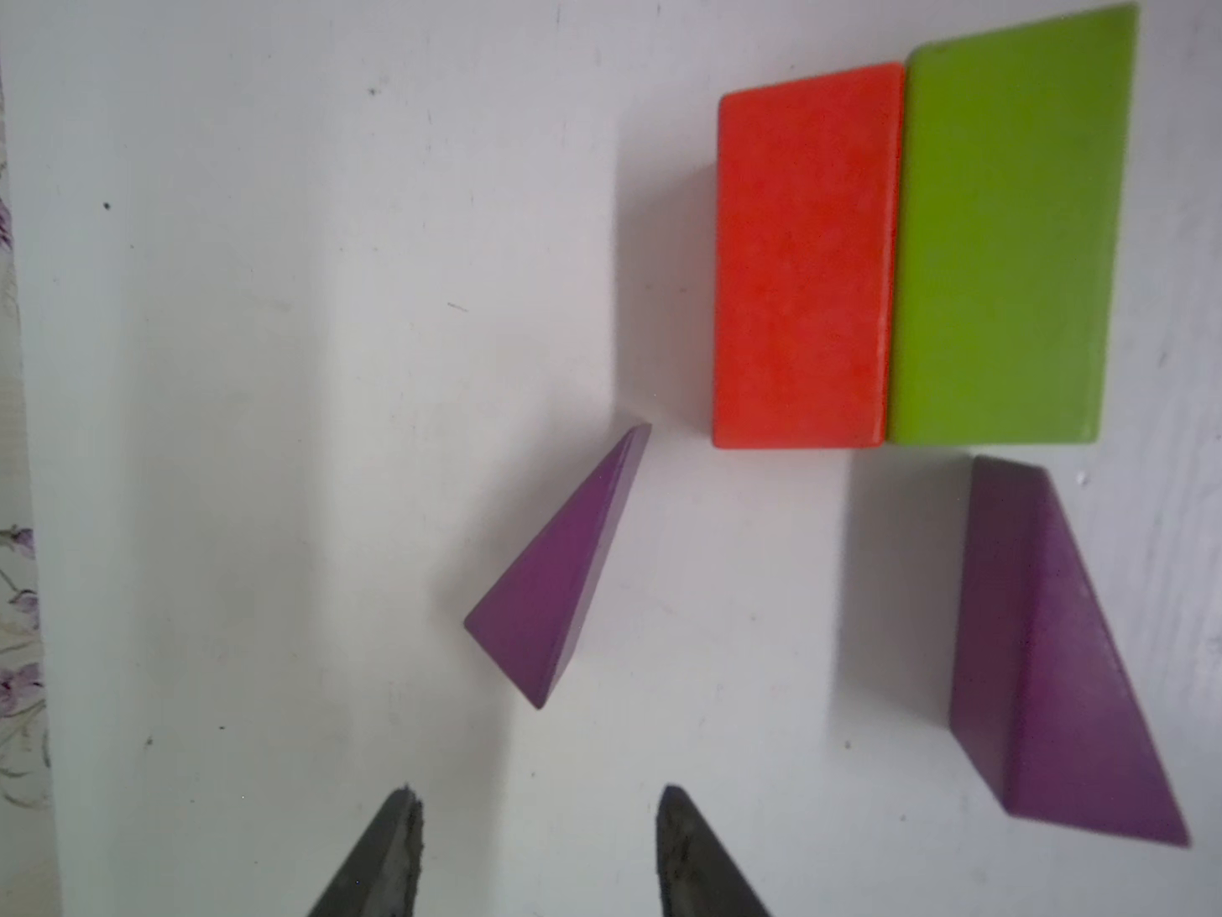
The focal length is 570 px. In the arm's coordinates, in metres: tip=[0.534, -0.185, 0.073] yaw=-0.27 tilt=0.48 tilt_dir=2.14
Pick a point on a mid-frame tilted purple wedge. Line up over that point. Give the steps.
Mid-frame tilted purple wedge: pixel (550, 584)
Going straight down, the gripper lands at: (621, 664)
Gap right in the image ≈ -0.009 m
Gap up in the image ≈ 0.028 m
Image right, in the arm's axes = (cos(yaw), sin(yaw)) = (cos(-0.27), sin(-0.27)) = (0.964, -0.267)
Image up, in the arm's axes = (-sin(yaw), cos(yaw)) = (0.267, 0.964)
Move = gap right · image right + gap up · image up = -0.009 · (0.964, -0.267) + 0.028 · (0.267, 0.964) = (-0.001, 0.029) m
Goal = tip + move = (0.534, -0.185) + (-0.001, 0.029) = (0.533, -0.156) m
Distance to move = √((-0.001)² + 0.029²) = 0.029 m
Lined up before the move (within 0.02 m)? 0.029 ≥ 0.02, so no
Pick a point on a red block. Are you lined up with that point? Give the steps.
Red block: pixel (802, 252)
Going straight down, the gripper lands at: (621, 664)
Gap right in the image ≈ 0.037 m
Gap up in the image ≈ 0.088 m
Image right, in the arm's axes = (cos(yaw), sin(yaw)) = (cos(-0.27), sin(-0.27)) = (0.964, -0.267)
Image up, in the arm's axes = (-sin(yaw), cos(yaw)) = (0.267, 0.964)
Move = gap right · image right + gap up · image up = 0.037 · (0.964, -0.267) + 0.088 · (0.267, 0.964) = (0.059, 0.075) m
Goal = tip + move = (0.534, -0.185) + (0.059, 0.075) = (0.593, -0.110) m
Distance to move = √(0.059² + 0.075²) = 0.095 m
Lined up (within 0.02 m)? 0.095 ≥ 0.02, so no
